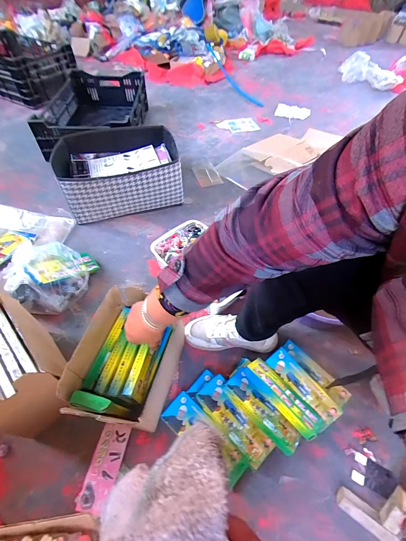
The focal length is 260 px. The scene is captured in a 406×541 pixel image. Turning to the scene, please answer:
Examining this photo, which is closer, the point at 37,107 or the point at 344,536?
the point at 344,536

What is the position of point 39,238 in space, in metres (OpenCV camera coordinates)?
(-0.593, -0.116, 0.946)

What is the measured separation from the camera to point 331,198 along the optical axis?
208mm

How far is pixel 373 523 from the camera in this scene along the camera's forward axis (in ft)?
1.565

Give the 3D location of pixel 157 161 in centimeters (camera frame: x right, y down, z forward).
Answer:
(-19.0, -46.0, 109.6)

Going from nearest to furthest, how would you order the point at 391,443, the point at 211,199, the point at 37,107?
1. the point at 391,443
2. the point at 211,199
3. the point at 37,107

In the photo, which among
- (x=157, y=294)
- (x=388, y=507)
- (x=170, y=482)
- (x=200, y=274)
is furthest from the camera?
(x=388, y=507)

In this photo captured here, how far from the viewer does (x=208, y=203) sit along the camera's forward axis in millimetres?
1062

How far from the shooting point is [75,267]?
786mm

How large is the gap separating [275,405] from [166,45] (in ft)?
8.621

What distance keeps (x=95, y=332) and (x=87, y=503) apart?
32.1 centimetres

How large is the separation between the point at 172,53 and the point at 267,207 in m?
2.433

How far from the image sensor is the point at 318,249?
0.800 ft

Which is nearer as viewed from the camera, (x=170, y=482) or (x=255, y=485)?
(x=170, y=482)

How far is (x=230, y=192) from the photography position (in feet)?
3.610

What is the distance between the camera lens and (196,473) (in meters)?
0.148

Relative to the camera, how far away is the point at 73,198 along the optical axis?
888mm

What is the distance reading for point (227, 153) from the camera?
4.298 feet

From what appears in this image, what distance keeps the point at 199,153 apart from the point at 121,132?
37.2cm

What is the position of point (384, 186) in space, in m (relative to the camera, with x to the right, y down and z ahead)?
(0.122, -0.057, 0.176)

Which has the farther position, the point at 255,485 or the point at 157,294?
the point at 255,485

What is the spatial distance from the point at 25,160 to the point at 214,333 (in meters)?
1.270

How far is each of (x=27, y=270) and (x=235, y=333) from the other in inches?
22.06
